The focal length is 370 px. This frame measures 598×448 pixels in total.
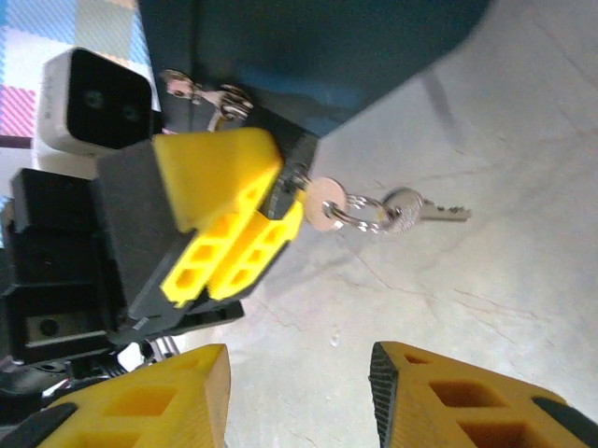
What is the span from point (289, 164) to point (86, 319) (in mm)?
91

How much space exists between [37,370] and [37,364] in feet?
0.216

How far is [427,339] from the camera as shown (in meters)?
0.159

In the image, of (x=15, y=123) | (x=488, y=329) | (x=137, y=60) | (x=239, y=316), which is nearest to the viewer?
(x=488, y=329)

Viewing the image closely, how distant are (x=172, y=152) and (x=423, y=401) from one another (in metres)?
0.095

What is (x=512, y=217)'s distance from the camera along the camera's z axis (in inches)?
5.17

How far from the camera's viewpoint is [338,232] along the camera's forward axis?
0.712 feet

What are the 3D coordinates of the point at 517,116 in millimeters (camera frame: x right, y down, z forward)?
(81, -40, 132)

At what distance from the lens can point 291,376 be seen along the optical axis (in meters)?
0.252

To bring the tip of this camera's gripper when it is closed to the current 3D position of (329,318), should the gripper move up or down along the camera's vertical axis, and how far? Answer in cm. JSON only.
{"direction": "down", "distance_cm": 2.1}

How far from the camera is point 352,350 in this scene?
0.199 m

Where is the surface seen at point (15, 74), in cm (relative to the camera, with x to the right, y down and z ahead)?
(-44.3, -24.0, 57.7)

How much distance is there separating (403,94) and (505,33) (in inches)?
1.99

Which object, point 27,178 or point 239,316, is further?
point 239,316

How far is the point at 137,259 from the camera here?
0.384 ft

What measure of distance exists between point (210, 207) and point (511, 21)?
0.429 ft

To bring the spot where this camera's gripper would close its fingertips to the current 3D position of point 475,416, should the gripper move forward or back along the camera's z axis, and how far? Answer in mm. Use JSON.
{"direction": "back", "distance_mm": 35}

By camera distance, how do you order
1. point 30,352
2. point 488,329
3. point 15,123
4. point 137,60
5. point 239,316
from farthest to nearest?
point 137,60 → point 15,123 → point 239,316 → point 488,329 → point 30,352

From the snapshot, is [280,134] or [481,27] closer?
[280,134]

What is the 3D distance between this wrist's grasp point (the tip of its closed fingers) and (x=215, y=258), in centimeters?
5.1

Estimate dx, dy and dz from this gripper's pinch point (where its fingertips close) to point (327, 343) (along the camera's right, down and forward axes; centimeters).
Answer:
(1.8, 3.5, 12.6)

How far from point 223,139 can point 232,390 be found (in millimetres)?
286

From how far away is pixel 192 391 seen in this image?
2.63 inches

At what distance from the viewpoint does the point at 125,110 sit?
0.174m

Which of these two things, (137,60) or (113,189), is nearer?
(113,189)

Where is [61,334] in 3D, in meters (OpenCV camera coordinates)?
(-0.079, 0.037, 0.123)

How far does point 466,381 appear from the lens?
0.229 feet
